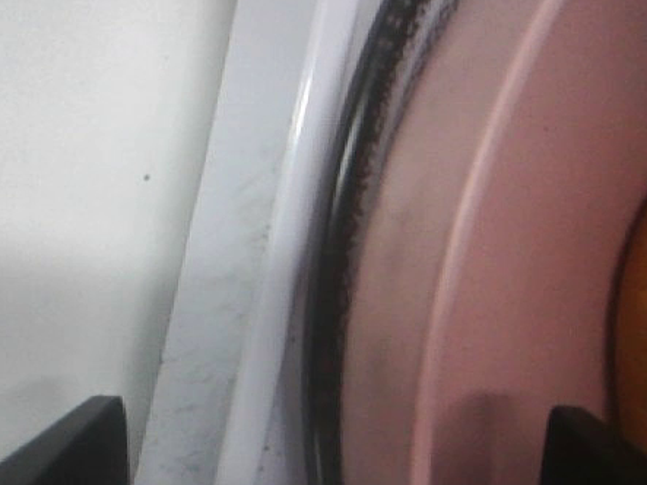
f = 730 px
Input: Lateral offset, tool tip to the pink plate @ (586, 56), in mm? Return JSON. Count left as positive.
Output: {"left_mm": -47}
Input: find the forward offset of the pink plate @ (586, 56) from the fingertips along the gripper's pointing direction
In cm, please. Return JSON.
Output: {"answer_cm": 4.4}
